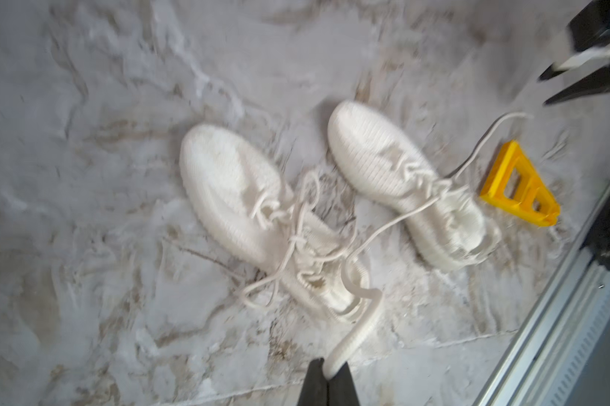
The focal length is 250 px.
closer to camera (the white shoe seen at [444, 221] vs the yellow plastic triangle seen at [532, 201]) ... The white shoe
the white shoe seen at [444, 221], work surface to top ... 7.2 cm
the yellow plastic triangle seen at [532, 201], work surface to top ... 1.8 cm
